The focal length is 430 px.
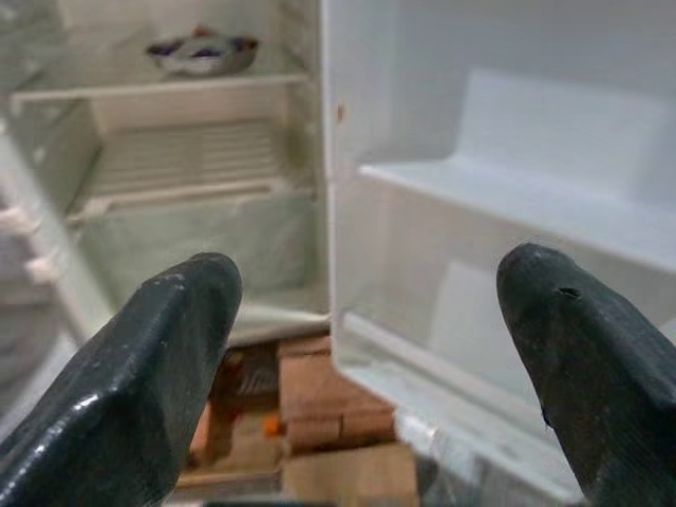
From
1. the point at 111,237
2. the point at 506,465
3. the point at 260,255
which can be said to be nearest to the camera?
the point at 506,465

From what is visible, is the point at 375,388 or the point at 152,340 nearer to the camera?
the point at 152,340

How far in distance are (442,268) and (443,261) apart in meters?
0.012

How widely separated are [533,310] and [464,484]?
83.3 centimetres

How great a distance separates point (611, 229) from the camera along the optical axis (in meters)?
0.339

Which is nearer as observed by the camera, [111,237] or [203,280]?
[203,280]

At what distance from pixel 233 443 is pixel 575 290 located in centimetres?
88.6

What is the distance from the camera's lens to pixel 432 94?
0.411 metres

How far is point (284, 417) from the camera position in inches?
29.13

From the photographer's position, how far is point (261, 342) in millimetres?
770

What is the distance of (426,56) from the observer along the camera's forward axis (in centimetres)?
39.4

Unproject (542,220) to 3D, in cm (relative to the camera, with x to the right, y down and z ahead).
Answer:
(16.6, -2.8, 35.1)

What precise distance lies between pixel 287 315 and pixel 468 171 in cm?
47.3

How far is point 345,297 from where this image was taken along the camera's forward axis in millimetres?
540

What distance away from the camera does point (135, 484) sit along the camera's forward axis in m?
0.062

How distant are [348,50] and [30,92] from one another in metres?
0.423

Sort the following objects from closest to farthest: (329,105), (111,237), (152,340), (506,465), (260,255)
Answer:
(152,340) → (329,105) → (506,465) → (111,237) → (260,255)

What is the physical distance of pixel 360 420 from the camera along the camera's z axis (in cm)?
76.2

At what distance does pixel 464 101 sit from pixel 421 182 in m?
0.086

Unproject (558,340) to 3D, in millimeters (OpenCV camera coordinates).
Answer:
(39, 16, 76)

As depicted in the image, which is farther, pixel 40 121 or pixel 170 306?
pixel 40 121

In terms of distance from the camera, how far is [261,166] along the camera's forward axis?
0.719 m

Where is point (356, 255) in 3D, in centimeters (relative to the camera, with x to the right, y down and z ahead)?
(1.7, 0.2, 49.9)
